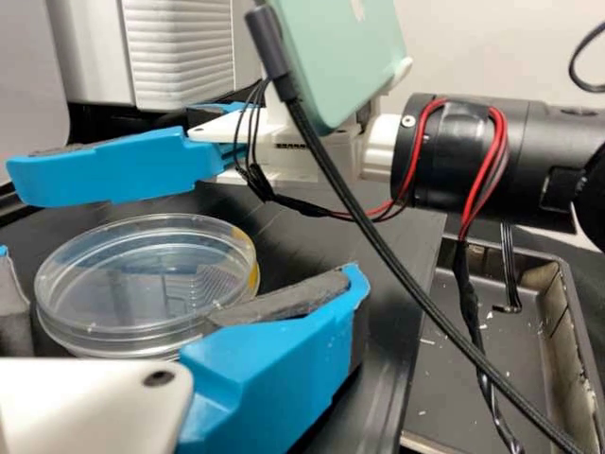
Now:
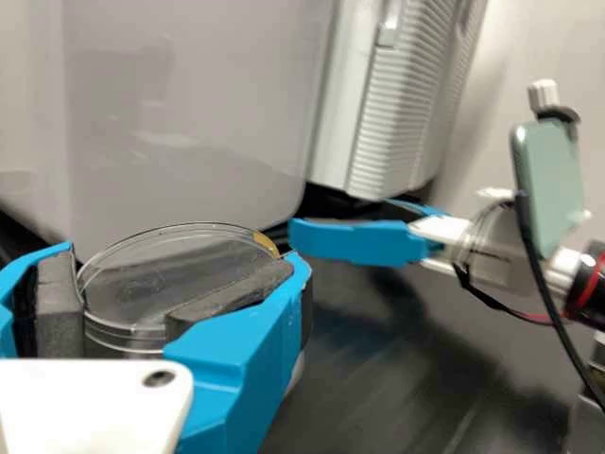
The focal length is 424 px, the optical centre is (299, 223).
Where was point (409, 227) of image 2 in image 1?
[190, 132]
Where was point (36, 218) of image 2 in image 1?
out of view
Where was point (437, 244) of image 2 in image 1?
[231, 147]
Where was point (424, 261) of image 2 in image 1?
[221, 176]
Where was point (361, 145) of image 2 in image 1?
[133, 36]
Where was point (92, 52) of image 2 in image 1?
out of view
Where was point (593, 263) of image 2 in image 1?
[414, 125]
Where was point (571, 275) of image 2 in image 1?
[392, 147]
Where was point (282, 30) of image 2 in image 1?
out of view
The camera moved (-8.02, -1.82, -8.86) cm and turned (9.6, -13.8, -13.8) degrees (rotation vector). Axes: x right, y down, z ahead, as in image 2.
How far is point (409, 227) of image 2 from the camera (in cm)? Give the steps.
In image 1: (190, 132)
Lens distortion: small
Without the rotation = (190, 132) rotated by (-9.6, 13.8, 13.8) degrees = (310, 195)
Shift in x = 310 − 409 = -99 px
Pixels from centre = 310 − 299 = 11 px
Depth = (focal length × move right − pixels from centre × move ahead) ÷ shift = (424 × (-8.02) − 11 × (-8.86)) ÷ (-99) = (-3400.48 − (-97.46)) ÷ (-99) = -3303.02 ÷ (-99) = 33.4 cm
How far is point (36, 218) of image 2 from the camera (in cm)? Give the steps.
In image 1: out of view, so can't triangulate
Depth by eye ≈ 28.1 cm
